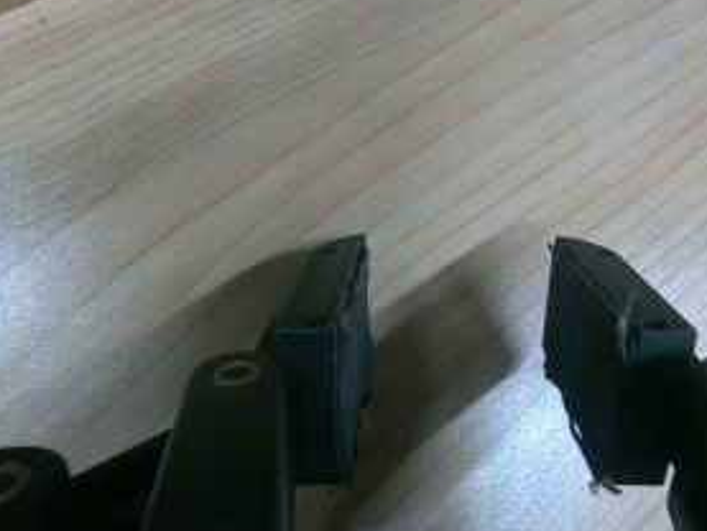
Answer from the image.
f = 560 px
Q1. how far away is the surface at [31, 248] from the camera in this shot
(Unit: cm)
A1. approximately 10.7 centimetres

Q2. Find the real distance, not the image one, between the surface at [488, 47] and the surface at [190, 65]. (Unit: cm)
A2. approximately 6.6 centimetres

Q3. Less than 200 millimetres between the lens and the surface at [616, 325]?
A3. yes

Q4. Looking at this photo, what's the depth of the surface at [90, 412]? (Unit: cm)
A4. approximately 10.3 centimetres

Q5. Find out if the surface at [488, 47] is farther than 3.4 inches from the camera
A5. yes

